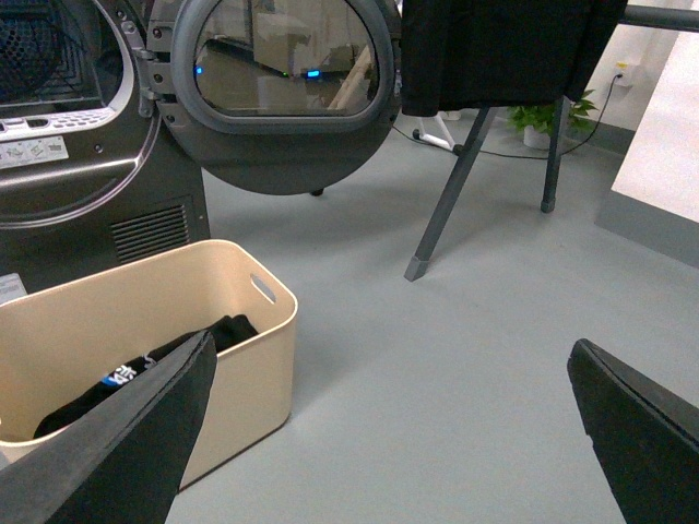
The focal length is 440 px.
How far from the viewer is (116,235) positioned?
85.0cm

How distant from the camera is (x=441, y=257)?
48.66 inches

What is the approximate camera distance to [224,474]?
636mm

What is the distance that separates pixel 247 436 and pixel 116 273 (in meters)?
0.302

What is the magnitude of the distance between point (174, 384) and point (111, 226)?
0.874 m

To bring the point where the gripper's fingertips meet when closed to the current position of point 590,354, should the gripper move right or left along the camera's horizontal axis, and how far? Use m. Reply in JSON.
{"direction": "right", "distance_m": 0.042}

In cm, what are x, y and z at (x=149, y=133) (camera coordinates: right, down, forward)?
(-37.0, -25.0, 80.2)

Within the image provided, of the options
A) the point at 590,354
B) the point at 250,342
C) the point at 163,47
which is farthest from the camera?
the point at 163,47

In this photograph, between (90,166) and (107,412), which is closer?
(107,412)

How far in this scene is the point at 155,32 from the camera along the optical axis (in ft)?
2.327

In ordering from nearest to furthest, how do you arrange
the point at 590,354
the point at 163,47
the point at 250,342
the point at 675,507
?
the point at 675,507 < the point at 590,354 < the point at 250,342 < the point at 163,47

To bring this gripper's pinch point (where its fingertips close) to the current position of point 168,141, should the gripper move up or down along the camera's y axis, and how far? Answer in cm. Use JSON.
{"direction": "up", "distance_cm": 26.1}

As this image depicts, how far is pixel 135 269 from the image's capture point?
0.647 meters

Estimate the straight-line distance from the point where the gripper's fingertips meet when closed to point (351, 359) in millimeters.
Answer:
769

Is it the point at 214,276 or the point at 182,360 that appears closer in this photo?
the point at 182,360

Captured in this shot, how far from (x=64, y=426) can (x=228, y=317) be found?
0.281m

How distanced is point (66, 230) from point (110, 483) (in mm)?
879

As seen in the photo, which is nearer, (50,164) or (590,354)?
(590,354)

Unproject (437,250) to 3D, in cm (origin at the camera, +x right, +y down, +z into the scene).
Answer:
(25.6, -5.2, 126.3)

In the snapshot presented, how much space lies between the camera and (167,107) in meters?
0.767

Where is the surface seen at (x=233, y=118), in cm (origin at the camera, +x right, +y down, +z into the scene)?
(-21.0, -27.3, 78.9)

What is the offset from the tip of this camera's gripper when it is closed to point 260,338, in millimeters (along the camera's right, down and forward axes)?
(-117, 67, 427)

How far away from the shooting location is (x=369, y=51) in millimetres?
862

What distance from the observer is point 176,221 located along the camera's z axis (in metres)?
0.912

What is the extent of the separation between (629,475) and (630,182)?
5.062ft

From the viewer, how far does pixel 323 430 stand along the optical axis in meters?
0.711

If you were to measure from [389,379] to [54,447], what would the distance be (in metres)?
0.790
